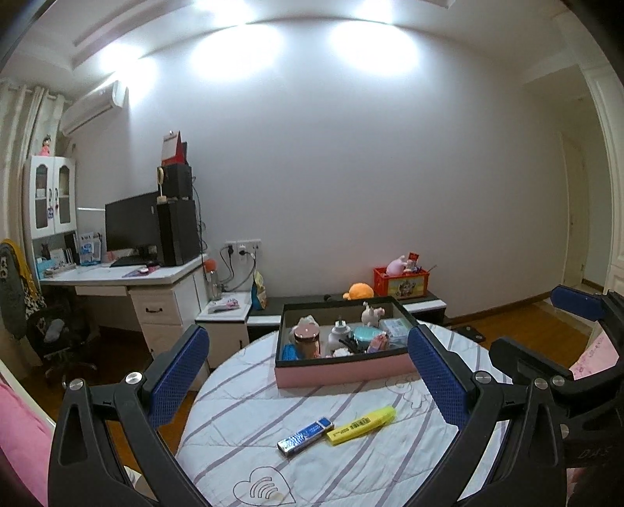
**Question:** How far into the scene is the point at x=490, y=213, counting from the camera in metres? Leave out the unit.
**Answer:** 1.51

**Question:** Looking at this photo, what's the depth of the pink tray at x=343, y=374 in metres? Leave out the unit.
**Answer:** 0.35

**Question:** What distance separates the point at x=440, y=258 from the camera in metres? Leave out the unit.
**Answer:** 1.57

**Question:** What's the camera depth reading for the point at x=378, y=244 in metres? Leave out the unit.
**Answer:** 1.53

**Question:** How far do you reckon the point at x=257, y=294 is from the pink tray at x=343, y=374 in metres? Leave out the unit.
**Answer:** 1.08

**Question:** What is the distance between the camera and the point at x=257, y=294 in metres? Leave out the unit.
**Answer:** 1.38

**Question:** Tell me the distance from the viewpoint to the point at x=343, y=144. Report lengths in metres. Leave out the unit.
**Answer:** 1.40

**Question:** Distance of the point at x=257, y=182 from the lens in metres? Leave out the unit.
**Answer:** 1.43

